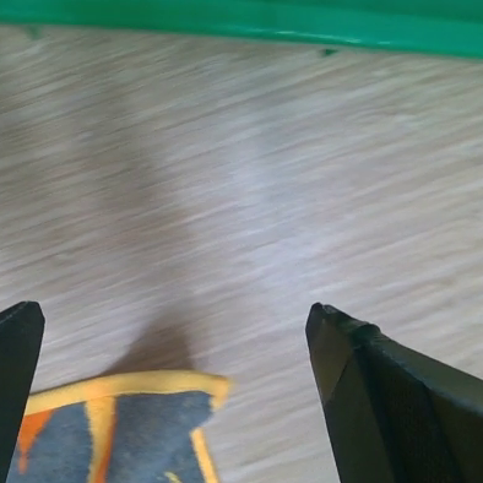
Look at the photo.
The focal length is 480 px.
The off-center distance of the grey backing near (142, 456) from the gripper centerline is 0.018 m to the left.
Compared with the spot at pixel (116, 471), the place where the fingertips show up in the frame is higher.
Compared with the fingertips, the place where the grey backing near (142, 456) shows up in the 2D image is lower.
